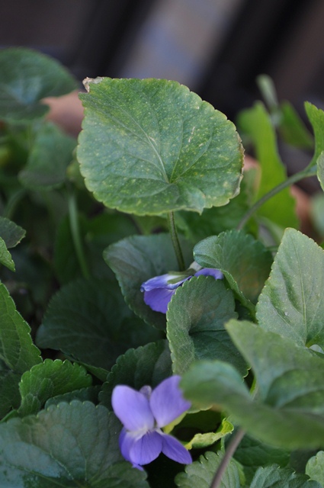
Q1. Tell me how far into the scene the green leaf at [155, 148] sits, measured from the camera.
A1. 23.6 cm

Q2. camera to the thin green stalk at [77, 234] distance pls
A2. 30.8 cm

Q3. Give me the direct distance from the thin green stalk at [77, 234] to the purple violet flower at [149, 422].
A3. 10.6 cm

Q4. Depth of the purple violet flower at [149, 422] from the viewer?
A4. 21.6 cm

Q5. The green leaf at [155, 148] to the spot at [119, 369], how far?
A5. 6.0 cm

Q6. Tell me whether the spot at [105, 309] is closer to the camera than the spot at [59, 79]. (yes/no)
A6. yes

